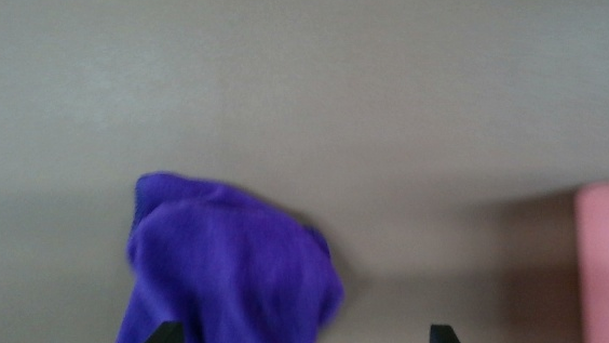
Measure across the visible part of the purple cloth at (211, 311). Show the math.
Actual size ≈ 12.0 cm
Opposite edges: (129, 300), (319, 327)
Size in pixels = √((319 - 129)² + (327 - 300)²) = 192 px
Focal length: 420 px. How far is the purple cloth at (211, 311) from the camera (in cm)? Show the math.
Distance = focal length × actual size / size in pixels = 420 × 12.0 / 192 = 26.2 cm
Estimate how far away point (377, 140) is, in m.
0.265
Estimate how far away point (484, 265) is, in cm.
27.3
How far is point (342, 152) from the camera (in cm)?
26.6
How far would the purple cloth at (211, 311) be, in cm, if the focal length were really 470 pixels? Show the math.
Distance = focal length × actual size / size in pixels = 470 × 12.0 / 192 = 29.4 cm
